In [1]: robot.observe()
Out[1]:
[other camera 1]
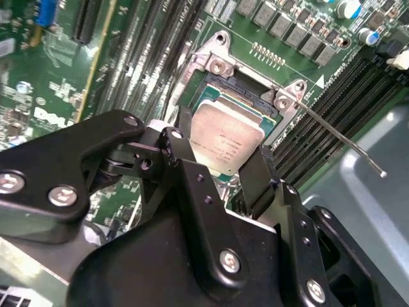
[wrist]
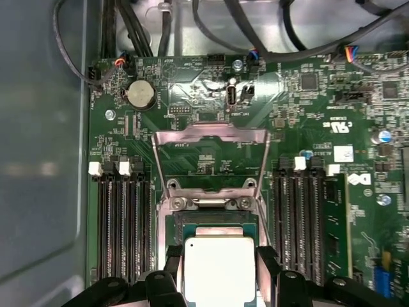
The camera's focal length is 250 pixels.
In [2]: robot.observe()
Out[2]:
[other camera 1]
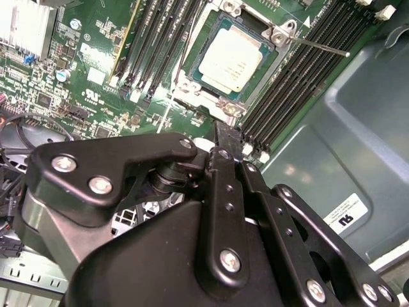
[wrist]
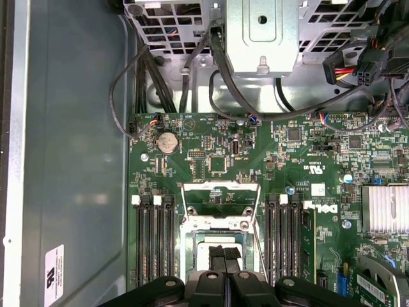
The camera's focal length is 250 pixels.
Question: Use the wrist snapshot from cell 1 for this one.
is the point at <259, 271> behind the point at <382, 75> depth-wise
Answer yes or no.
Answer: No

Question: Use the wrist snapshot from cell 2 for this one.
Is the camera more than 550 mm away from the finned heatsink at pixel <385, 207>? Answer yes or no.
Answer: No

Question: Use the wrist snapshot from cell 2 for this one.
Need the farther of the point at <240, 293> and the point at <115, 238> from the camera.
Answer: The point at <115, 238>

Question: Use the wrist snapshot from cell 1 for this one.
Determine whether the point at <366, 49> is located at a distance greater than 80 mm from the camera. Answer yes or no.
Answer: Yes

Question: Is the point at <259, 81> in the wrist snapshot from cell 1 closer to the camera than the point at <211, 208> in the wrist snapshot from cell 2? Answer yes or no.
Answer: Yes

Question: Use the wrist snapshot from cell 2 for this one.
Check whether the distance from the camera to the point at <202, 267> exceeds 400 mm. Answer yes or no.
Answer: No

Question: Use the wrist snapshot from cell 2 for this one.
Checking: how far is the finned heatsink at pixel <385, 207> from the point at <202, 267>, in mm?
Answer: 175 mm

